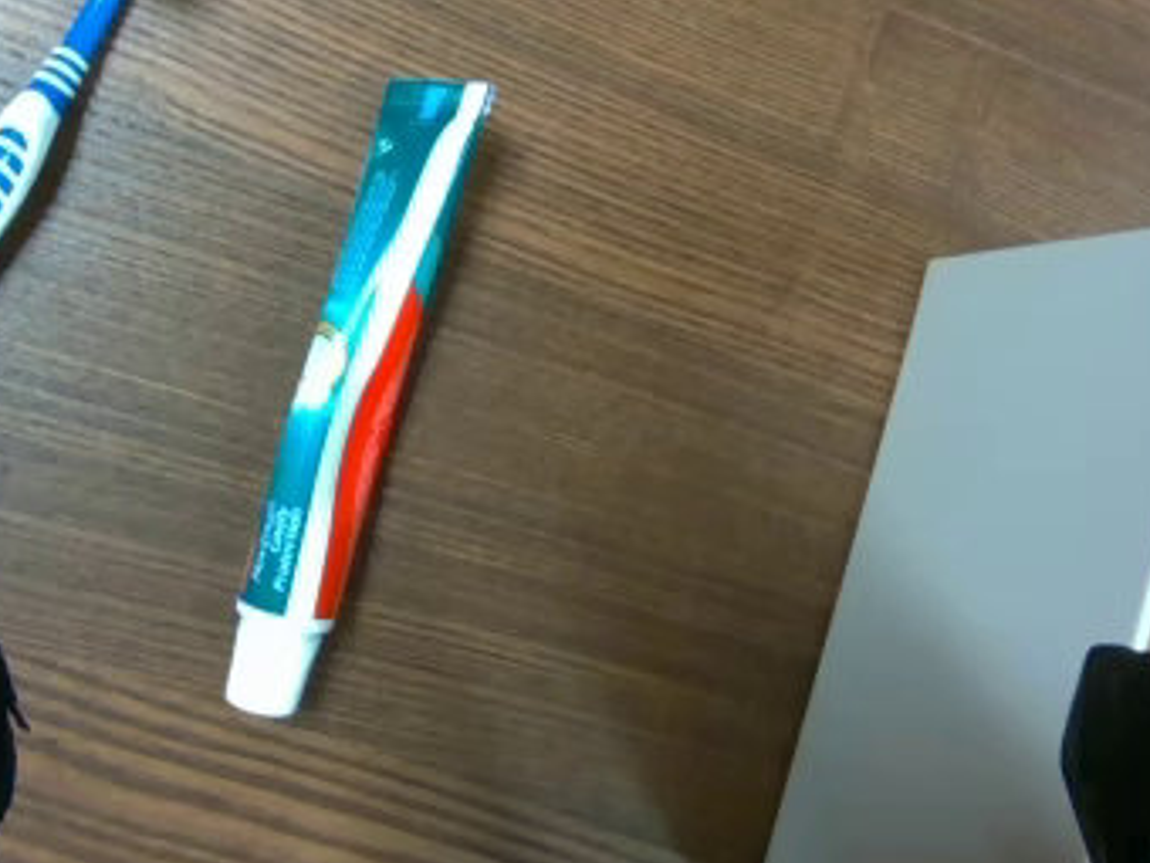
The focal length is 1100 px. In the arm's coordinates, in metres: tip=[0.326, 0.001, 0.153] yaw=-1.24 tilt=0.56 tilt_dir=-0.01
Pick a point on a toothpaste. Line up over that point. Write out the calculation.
Toothpaste: pixel (346, 407)
Where the gripper would land: (394, 499)
Gap right in the picture ≈ -0.013 m
Gap up in the picture ≈ 0.021 m
Picture right, in the arm's axes = (cos(yaw), sin(yaw)) = (cos(-1.24), sin(-1.24)) = (0.325, -0.946)
Picture up, in the arm's axes = (-sin(yaw), cos(yaw)) = (0.946, 0.325)
Move = gap right × picture right + gap up × picture up = -0.013 × (0.325, -0.946) + 0.021 × (0.946, 0.325) = (0.016, 0.019) m
Target = tip + move = (0.326, 0.001) + (0.016, 0.019) = (0.342, 0.020) m
Distance to move = √(0.016² + 0.019²) = 0.025 m
Lined up already (within 0.02 m)? 0.025 ≥ 0.02, so no
